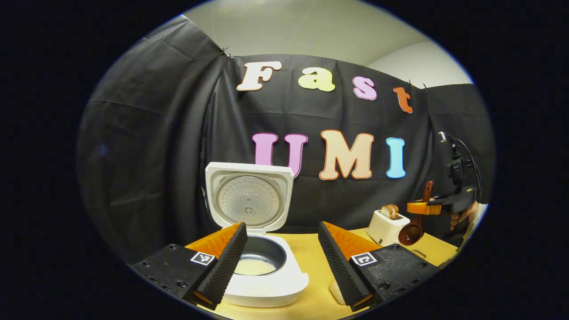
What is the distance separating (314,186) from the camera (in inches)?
31.98

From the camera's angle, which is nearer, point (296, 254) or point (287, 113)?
point (296, 254)

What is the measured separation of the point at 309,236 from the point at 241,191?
53.1cm

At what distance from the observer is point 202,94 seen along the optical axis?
0.672 m

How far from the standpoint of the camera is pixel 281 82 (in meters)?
0.817

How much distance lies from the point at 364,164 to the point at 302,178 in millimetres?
413

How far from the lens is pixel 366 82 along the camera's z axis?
783 millimetres

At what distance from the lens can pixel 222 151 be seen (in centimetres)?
77.9

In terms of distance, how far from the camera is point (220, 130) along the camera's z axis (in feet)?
2.555

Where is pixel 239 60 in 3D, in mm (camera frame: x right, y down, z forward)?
(-355, -925, 829)

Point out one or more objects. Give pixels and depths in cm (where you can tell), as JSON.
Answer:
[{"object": "rice cooker", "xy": [262, 271]}, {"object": "toaster", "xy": [387, 226], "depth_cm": 45.7}, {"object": "table", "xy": [311, 253], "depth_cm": 50.1}]

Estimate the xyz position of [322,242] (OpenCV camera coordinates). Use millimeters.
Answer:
(40, 93, 120)

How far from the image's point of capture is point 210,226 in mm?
736

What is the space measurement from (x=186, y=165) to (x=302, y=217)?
0.748 meters

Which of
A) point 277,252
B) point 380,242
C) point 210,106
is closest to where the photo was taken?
point 277,252

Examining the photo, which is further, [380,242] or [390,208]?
[390,208]

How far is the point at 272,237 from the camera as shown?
38.9 centimetres

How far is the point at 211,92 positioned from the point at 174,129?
0.404m
